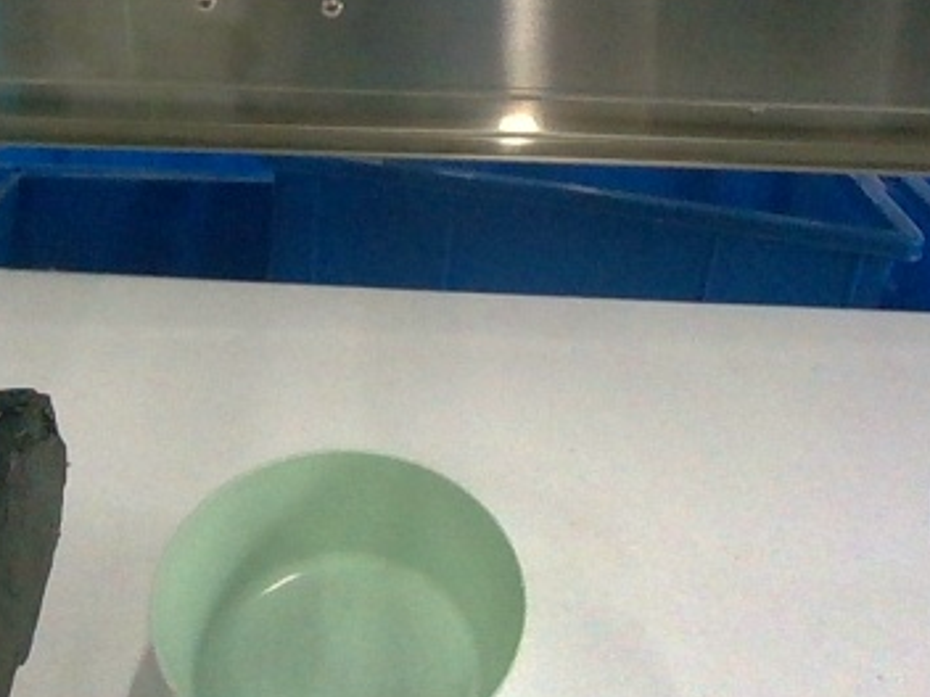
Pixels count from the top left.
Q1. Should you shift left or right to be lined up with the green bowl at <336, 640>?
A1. left

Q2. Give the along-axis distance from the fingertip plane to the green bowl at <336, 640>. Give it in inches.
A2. 6

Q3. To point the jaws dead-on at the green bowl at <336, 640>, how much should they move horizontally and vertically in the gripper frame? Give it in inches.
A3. 1 left, 10 down

